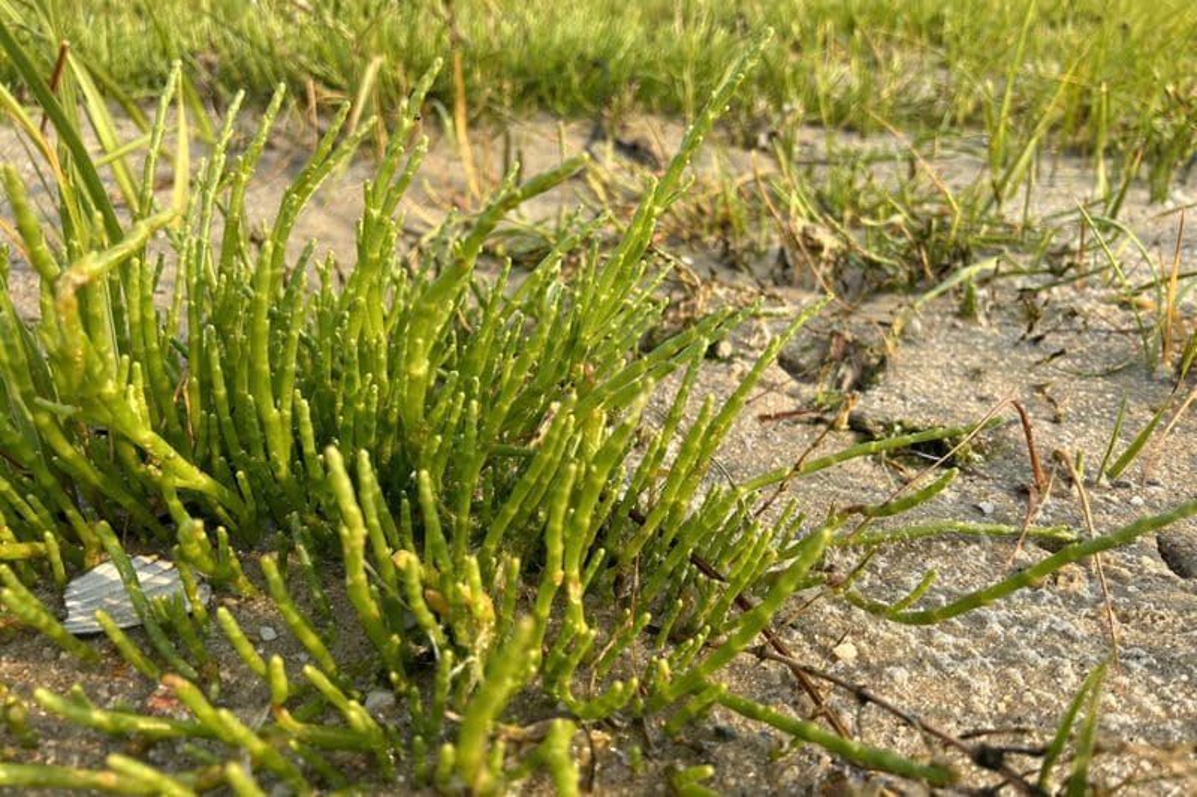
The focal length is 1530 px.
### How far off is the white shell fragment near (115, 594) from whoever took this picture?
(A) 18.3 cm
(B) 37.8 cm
(B)

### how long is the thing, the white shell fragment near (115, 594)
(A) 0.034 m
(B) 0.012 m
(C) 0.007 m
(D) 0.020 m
(A)

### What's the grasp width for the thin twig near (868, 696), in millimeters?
2 mm

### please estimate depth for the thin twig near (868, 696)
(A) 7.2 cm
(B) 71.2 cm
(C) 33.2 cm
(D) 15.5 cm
(C)

